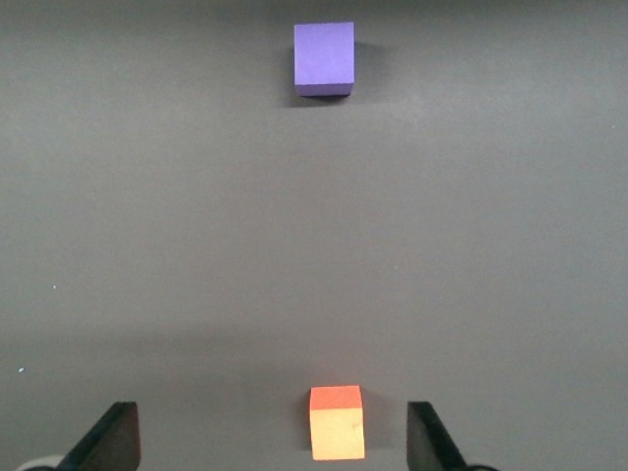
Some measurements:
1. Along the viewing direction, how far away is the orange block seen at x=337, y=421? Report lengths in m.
0.521 m
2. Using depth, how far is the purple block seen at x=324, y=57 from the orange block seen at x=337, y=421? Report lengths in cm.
40.1 cm
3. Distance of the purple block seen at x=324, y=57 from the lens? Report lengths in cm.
48.0 cm
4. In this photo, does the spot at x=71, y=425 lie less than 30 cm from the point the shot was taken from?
no
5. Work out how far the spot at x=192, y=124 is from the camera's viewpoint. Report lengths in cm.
54.6 cm
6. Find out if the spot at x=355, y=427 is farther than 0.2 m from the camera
yes
